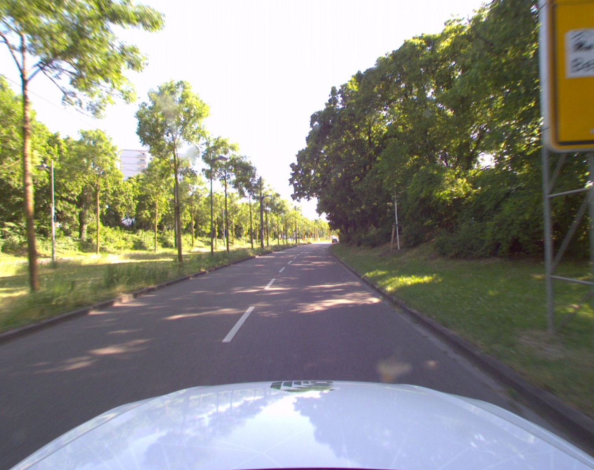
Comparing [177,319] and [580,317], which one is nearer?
[580,317]

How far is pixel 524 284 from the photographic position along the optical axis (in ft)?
29.8

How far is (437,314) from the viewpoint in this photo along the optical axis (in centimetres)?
636

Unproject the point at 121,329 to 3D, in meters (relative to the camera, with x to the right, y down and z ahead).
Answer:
(-3.06, 1.62, 6.65)

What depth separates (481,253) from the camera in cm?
1327

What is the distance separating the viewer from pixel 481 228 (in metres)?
14.1

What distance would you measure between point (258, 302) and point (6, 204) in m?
32.4

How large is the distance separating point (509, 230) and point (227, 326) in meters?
10.4

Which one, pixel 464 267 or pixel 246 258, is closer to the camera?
pixel 464 267

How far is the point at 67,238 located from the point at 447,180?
40.8m

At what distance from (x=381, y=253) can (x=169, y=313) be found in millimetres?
13062

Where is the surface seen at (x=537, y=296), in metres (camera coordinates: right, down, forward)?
(4.49, 1.13, 7.14)

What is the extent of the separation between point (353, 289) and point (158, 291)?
5.81 m

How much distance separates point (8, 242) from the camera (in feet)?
108

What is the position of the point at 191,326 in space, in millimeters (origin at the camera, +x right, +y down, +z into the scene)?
(-1879, 1591, 6753)

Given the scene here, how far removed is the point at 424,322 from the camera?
6565 mm

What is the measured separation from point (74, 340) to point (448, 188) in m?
14.3

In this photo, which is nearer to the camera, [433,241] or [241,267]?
[433,241]

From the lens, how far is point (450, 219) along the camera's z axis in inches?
673

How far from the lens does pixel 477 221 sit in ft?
49.3

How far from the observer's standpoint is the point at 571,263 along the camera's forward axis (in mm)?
11661

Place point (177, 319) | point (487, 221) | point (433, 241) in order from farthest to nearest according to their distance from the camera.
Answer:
1. point (433, 241)
2. point (487, 221)
3. point (177, 319)

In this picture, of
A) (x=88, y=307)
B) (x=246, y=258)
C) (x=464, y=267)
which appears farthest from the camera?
(x=246, y=258)
